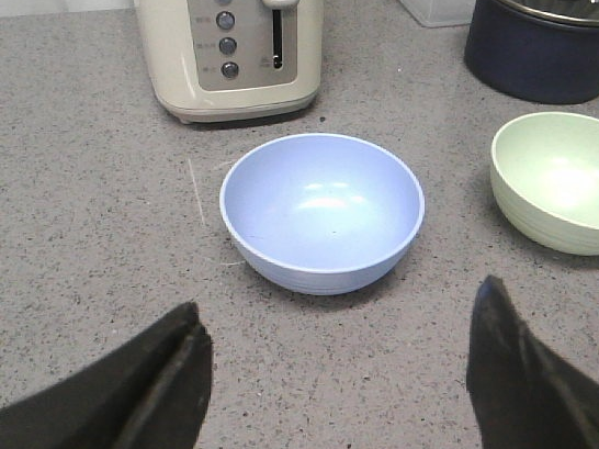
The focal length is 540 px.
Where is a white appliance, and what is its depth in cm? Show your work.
Position in the image: (233, 52)
Endpoints: (145, 54), (320, 54)
Apparent span = 320 - 145 = 175 px
Actual span ≈ 14.5 cm
Distance from the camera = focal length × actual span / apparent span = 540 × 14.5 / 175 = 44.7 cm
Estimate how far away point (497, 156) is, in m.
0.420
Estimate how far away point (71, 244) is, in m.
0.383
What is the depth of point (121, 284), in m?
0.361
